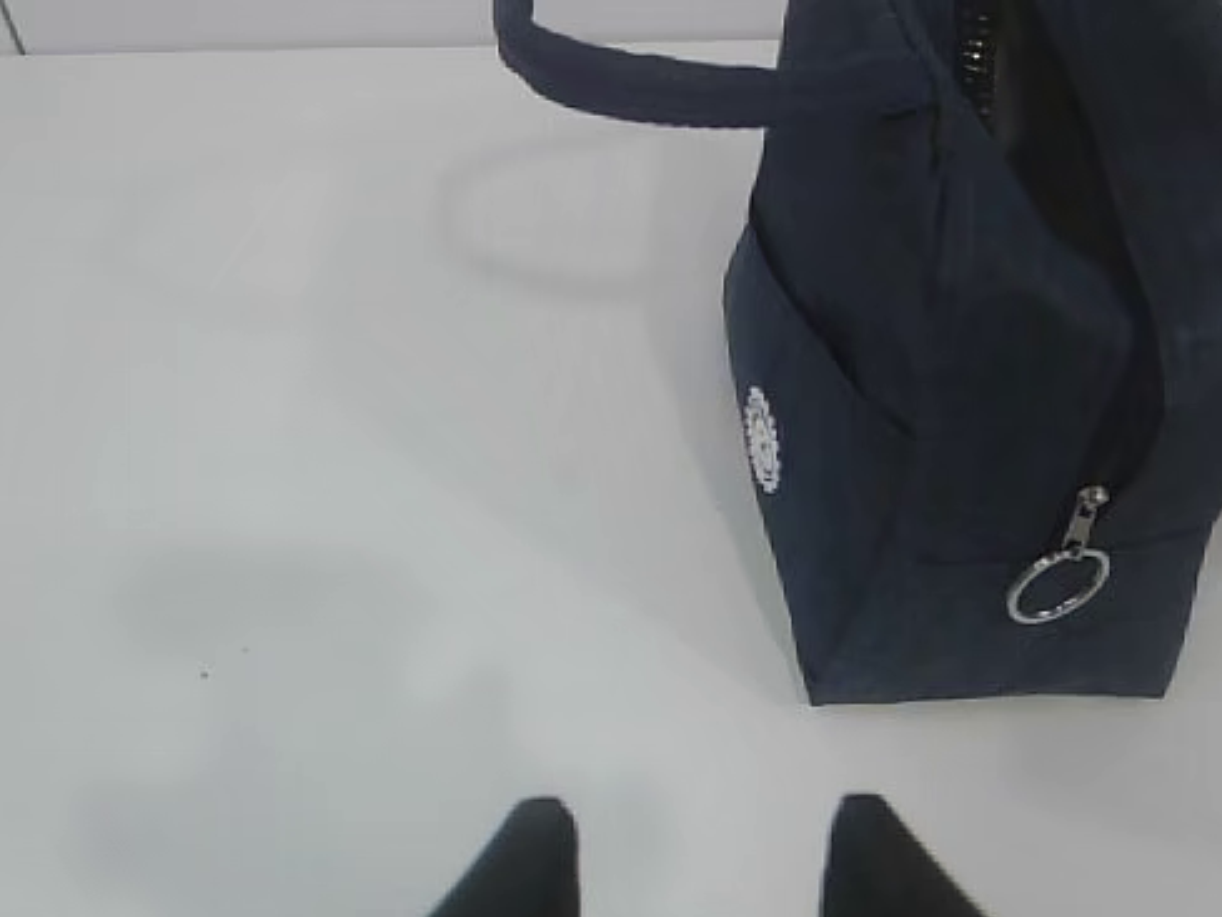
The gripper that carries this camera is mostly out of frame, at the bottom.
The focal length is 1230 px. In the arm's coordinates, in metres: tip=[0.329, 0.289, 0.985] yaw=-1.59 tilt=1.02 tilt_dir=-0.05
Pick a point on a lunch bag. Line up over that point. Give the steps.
Lunch bag: pixel (1002, 379)
Spot straight below the gripper: below the picture
Gap right in the picture ≈ 0.085 m
Gap up in the picture ≈ 0.180 m
Picture right, in the arm's axes = (cos(yaw), sin(yaw)) = (cos(-1.59), sin(-1.59)) = (-0.019, -1.000)
Picture up, in the arm's axes = (-sin(yaw), cos(yaw)) = (1.000, -0.019)
Move = gap right × picture right + gap up × picture up = 0.085 × (-0.019, -1.000) + 0.180 × (1.000, -0.019) = (0.178, -0.088) m
New position = tip + move = (0.329, 0.289) + (0.178, -0.088) = (0.507, 0.201) m
Distance to move = √(0.178² + (-0.088)²) = 0.199 m
Lined up before moving (within 0.02 m)? 0.199 ≥ 0.02, so no
